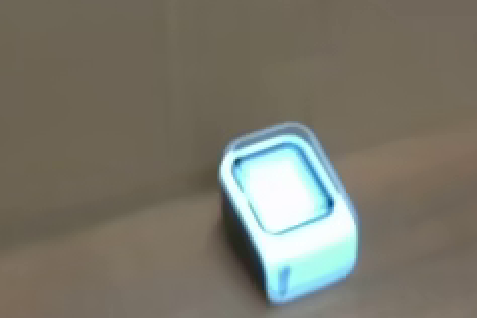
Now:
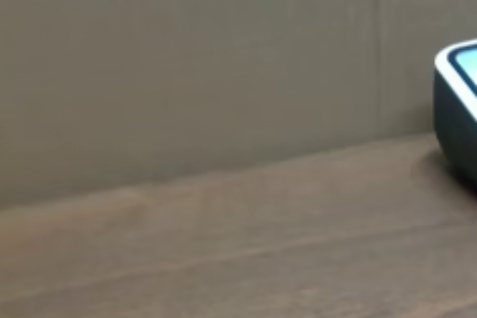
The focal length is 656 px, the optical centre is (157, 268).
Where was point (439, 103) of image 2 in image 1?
[225, 199]
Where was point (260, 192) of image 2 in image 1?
[80, 275]
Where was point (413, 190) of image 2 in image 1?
[208, 274]
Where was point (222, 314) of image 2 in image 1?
out of view
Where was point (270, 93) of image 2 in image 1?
[78, 169]
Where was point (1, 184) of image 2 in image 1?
out of view
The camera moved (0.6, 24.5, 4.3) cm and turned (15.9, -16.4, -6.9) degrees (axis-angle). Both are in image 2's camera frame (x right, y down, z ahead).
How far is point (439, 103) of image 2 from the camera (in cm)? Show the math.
Match in image 1: (225, 199)
Lens distortion: small
With the camera's turn undone = (225, 199) rotated by (-15.9, 16.4, 6.9) degrees = (426, 407)
Disparity in y = 407 - 103 = 304 px
Pixels from centre = 407 - 268 = 139 px
Depth = (focal length × move down - pixels from centre × move ahead) / disparity = (656 × 24.5 - 139 × 4.3) / 304 = (16072 - 597.7) / 304 = 15474.3 / 304 = 50.9 cm
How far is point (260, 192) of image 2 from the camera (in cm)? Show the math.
Match in image 1: (80, 275)
Lens distortion: small
With the camera's turn undone = (80, 275) rotated by (-15.9, 16.4, 6.9) degrees = (259, 466)
Disparity in y = 466 - 192 = 274 px
Pixels from centre = 466 - 268 = 198 px
Depth = (focal length × move down - pixels from centre × move ahead) / disparity = (656 × 24.5 - 198 × 4.3) / 274 = (16072 - 851.4) / 274 = 15220.6 / 274 = 55.5 cm
